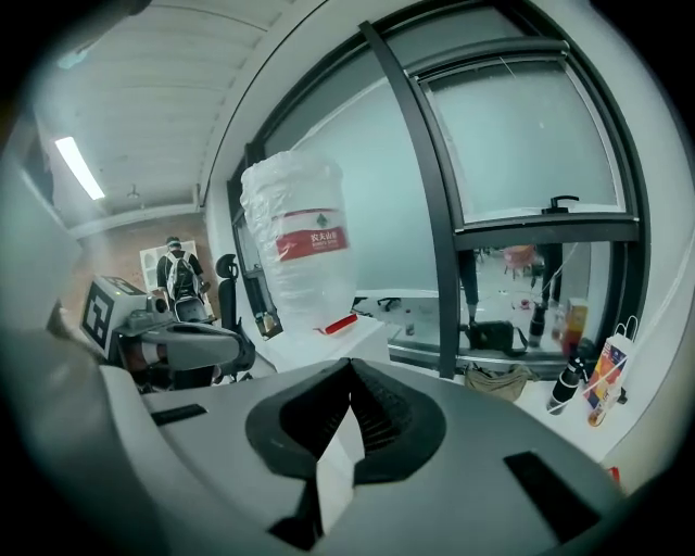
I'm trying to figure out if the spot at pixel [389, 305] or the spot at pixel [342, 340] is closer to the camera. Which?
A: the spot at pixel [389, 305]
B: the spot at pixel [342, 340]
B
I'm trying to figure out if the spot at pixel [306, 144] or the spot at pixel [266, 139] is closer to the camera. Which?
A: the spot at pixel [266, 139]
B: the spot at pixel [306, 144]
B
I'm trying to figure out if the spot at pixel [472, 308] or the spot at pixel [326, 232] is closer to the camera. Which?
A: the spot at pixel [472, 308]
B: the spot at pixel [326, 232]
B
